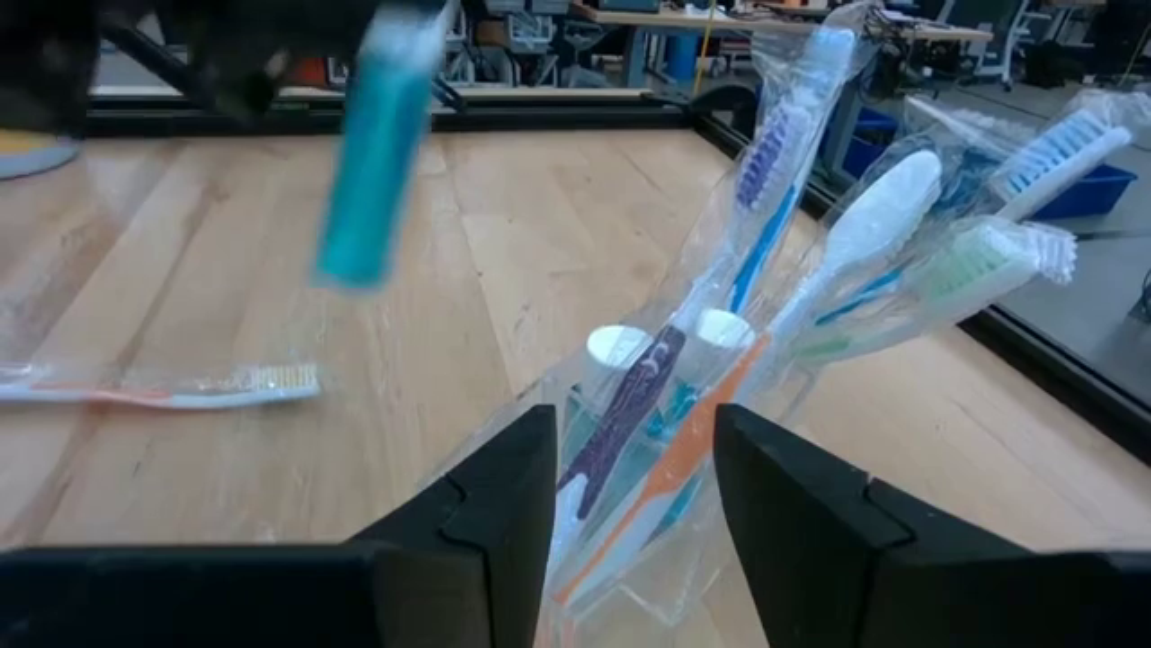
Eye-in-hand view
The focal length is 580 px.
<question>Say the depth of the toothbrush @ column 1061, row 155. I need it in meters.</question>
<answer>0.155m.</answer>
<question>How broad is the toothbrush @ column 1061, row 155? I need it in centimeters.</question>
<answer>1.4cm.</answer>
